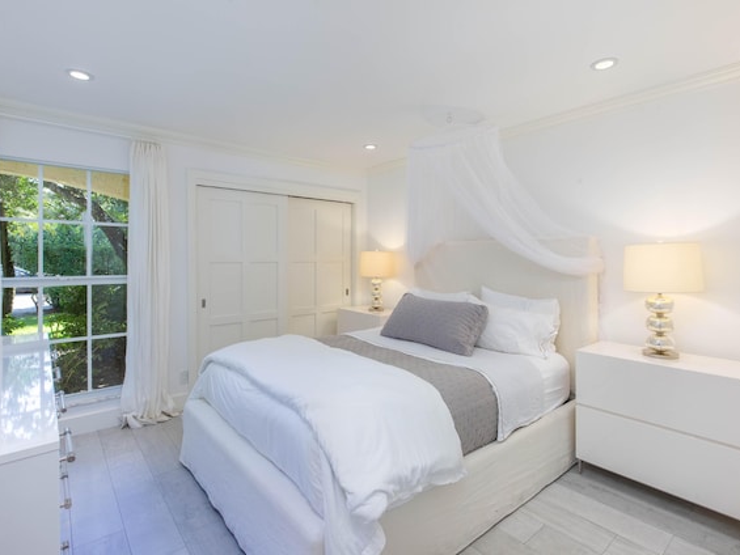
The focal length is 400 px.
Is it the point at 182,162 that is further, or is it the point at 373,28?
the point at 182,162

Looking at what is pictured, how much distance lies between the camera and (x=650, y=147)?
2.57m

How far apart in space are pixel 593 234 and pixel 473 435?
1773 millimetres

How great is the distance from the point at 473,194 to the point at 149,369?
2887 millimetres

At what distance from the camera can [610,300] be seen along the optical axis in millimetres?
2785

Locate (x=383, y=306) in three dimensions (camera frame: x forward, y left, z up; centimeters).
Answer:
(444, -14, -33)

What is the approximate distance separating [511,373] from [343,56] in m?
1.99

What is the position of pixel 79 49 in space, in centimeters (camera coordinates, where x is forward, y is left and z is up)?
(205, 149, 117)

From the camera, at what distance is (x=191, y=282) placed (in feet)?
11.6

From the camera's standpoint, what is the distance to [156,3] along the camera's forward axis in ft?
5.52

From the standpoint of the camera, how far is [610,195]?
2.77 meters

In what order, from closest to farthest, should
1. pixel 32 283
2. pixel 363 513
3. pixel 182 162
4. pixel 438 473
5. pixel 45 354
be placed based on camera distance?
pixel 363 513 → pixel 438 473 → pixel 45 354 → pixel 32 283 → pixel 182 162

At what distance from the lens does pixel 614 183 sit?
9.01 feet

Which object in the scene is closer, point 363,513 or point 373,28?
point 363,513

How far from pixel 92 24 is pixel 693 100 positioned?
3.27 metres

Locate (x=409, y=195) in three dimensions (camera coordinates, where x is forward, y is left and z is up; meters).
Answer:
(3.25, -0.32, 0.67)

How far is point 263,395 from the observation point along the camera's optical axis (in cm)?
197

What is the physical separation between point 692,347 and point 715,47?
5.46ft

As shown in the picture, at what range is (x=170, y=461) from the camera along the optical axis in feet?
8.79

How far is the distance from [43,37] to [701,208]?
368 cm

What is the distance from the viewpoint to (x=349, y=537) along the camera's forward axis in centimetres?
138

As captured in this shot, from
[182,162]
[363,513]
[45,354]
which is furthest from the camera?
[182,162]

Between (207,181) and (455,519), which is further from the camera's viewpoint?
(207,181)
